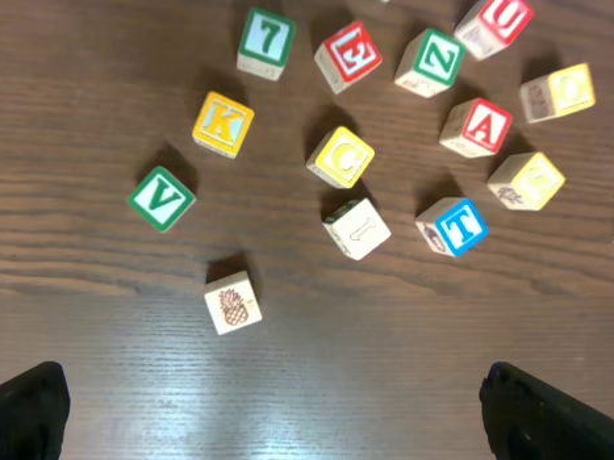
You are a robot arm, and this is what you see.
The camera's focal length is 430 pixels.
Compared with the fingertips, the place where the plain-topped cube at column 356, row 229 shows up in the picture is higher.
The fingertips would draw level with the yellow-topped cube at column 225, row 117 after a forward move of 7.7 in.
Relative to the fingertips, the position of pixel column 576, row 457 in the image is lower.
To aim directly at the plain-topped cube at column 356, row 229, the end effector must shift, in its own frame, down.
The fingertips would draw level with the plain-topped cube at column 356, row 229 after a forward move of 7.2 in.
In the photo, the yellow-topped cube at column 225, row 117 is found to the left of the gripper.
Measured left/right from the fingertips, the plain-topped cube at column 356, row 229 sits 2.2 in right.
